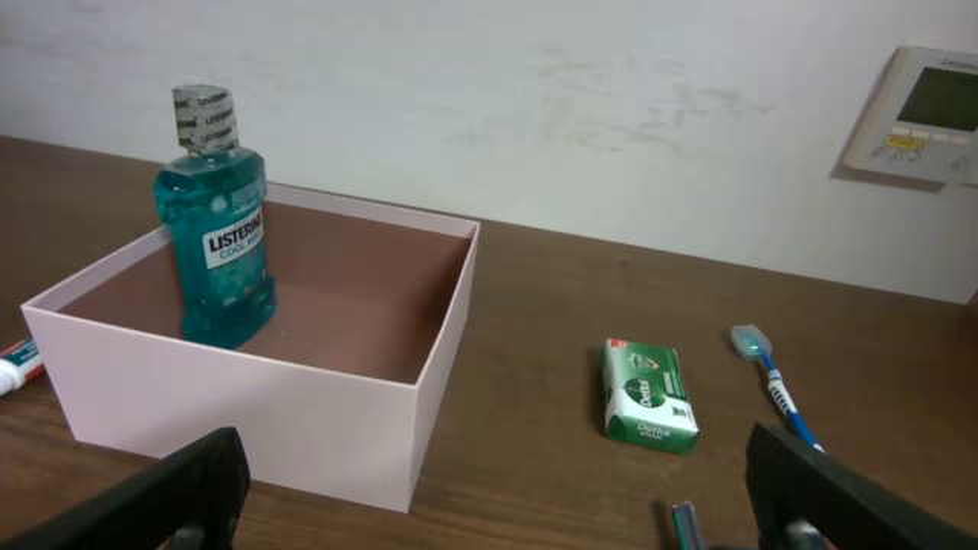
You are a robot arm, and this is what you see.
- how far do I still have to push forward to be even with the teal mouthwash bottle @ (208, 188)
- Approx. 0.211 m.
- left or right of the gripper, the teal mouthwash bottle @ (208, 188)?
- For the teal mouthwash bottle @ (208, 188), it's left.
